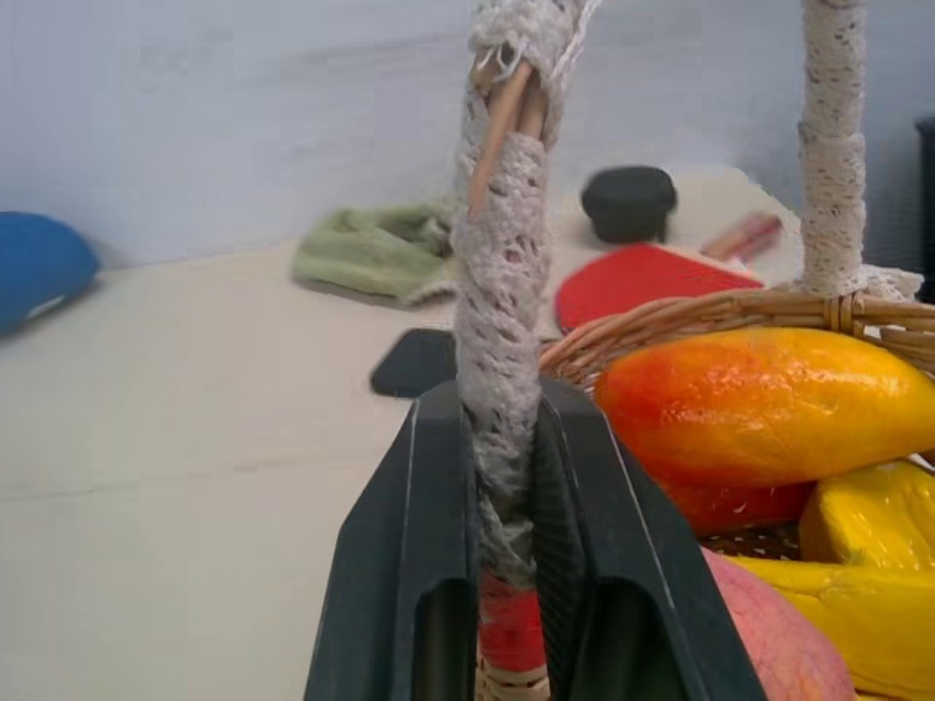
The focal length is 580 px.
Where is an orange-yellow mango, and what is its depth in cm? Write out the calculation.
Location: (760, 403)
Edge pixels: (764, 329), (764, 487)
Apparent span = 487 − 329 = 158 px
Real span ≈ 5.3 cm
Distance from the camera = focal length × real span / apparent span = 580 × 5.3 / 158 = 19.5 cm
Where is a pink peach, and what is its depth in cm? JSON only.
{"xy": [775, 649], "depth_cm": 12.4}
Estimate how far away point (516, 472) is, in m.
0.080
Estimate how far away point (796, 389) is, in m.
0.182
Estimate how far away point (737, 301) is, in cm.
23.5
